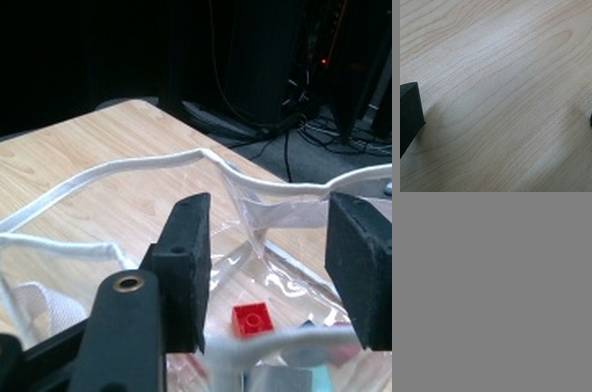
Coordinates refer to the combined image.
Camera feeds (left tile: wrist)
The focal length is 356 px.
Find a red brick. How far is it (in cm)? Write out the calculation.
Location: (252, 319)
Edges: (232, 322), (270, 318)
Apparent size = √((270 − 232)² + (322 − 318)²) = 38 px
True size ≈ 3.6 cm
Distance = focal length × true size / apparent size = 356 × 3.6 / 38 = 33.7 cm
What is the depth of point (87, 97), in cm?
144.8
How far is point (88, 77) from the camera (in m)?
1.41
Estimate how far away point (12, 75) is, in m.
1.18
